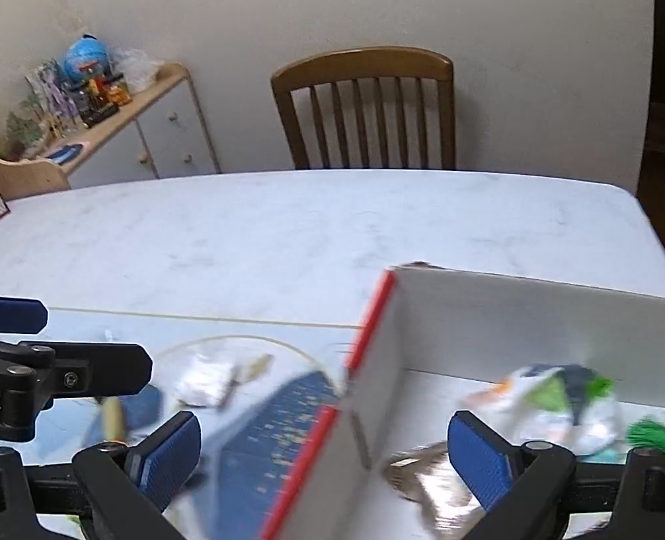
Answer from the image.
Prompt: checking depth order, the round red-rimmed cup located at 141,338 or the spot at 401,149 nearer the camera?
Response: I can't tell, because I don't see any round red-rimmed cup.

Prompt: Give a pixel on a silver foil packet, and its distance along the optical axis in feet.
Response: 422,478, 1.0 ft

Prompt: At which pixel can you see a wooden chair, and how far away, in feet?
Response: 367,109, 4.0 ft

Prompt: Does the camera see the spot at 535,531 from a shorter distance than the spot at 143,8? Answer yes or no.
Response: Yes.

Prompt: Depth reading at the red-and-white cardboard box located at 582,316? Report lengths in feet.
Response: Approximately 1.0 ft.

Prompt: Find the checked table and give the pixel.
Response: I'd need a view that shows the checked table, and this one doesn't.

Prompt: Which of the two, the spot at 600,181 or the spot at 29,261, is further from the camera?
Response: The spot at 600,181.

Prompt: Okay, the white marble table located at 303,230 versus the spot at 219,103: which one's closer to the camera?
Response: The white marble table located at 303,230.

